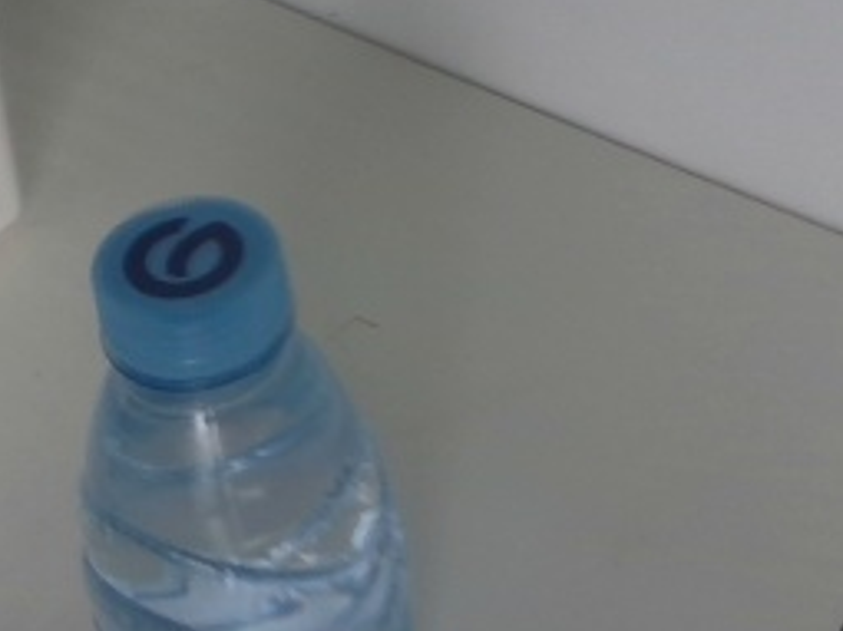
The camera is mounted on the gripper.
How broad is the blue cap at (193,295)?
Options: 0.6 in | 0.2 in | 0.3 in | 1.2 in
1.2 in
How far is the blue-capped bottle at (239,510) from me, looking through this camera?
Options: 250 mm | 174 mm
250 mm
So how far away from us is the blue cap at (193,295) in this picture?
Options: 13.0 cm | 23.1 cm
23.1 cm
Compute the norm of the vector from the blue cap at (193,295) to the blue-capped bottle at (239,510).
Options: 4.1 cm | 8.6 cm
4.1 cm
